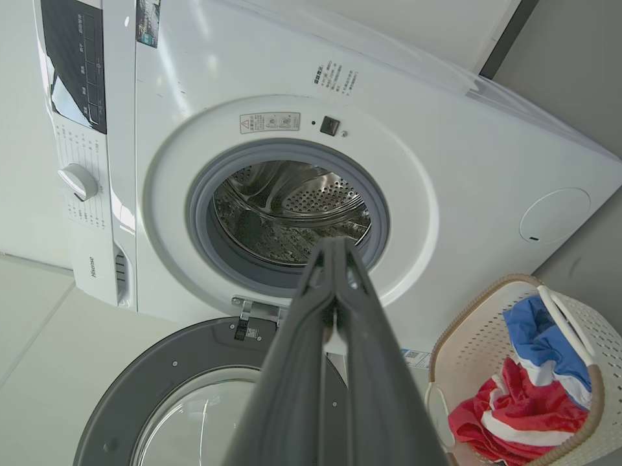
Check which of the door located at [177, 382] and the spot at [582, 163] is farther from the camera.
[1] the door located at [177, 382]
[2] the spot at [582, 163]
[1] the door located at [177, 382]
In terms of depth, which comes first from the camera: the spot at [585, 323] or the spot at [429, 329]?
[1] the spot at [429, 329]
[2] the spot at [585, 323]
[2] the spot at [585, 323]
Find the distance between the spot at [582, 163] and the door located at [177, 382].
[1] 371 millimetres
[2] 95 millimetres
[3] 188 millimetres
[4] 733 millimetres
[4] 733 millimetres
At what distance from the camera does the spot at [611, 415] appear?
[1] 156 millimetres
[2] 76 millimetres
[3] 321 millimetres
[3] 321 millimetres
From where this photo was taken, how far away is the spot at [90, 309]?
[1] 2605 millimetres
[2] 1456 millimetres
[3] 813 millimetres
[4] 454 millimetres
[2] 1456 millimetres
